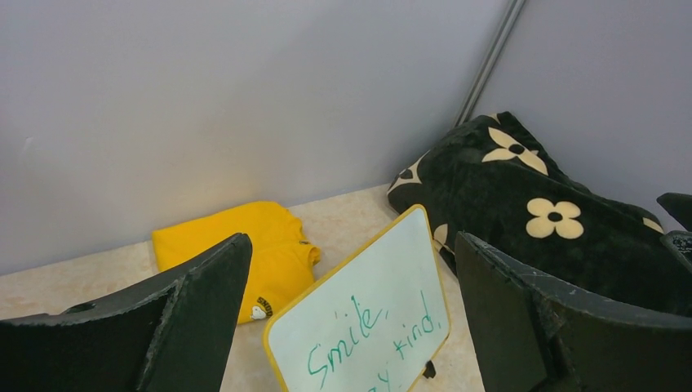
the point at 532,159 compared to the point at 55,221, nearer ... The point at 55,221.
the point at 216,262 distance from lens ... 11.1 centimetres.
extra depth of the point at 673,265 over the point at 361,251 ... 11.9 centimetres.
